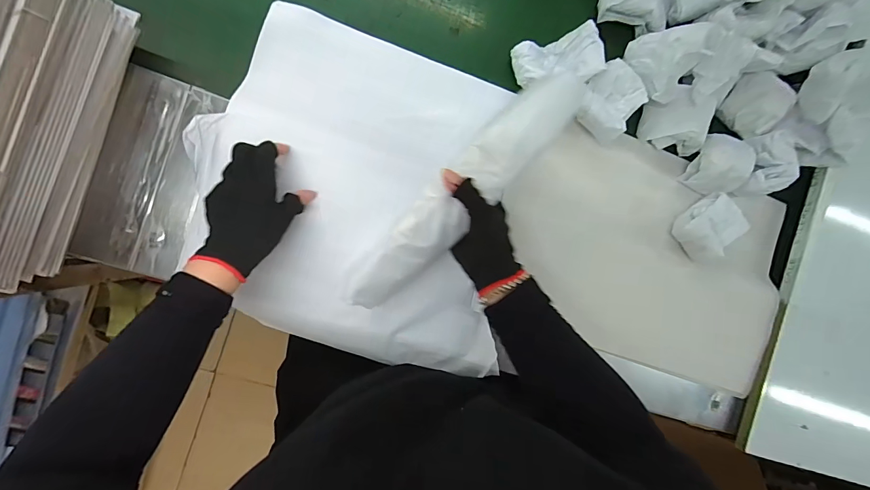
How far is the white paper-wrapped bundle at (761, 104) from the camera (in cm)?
58.4
